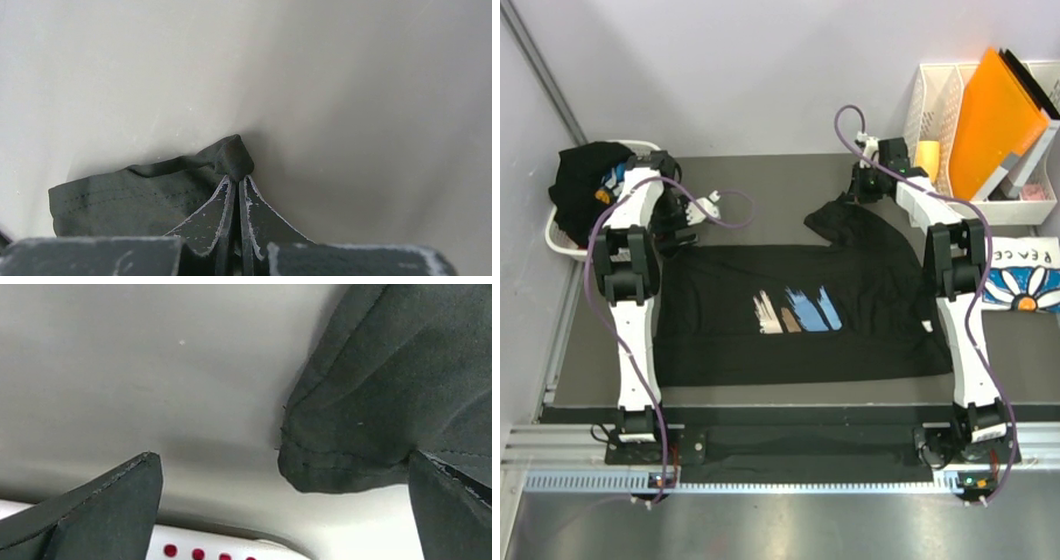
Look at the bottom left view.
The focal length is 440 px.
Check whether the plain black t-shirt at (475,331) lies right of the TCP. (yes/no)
yes

